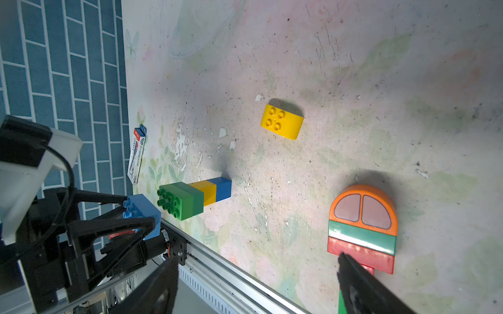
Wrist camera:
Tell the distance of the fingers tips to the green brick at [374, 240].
~0.149 metres
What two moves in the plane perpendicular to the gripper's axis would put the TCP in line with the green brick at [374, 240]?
right 0.121 metres and down 0.057 metres
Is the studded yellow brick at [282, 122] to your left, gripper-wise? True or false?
false
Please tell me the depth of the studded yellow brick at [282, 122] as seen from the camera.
~0.246 metres
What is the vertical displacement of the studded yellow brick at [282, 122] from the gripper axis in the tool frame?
up 0.024 metres
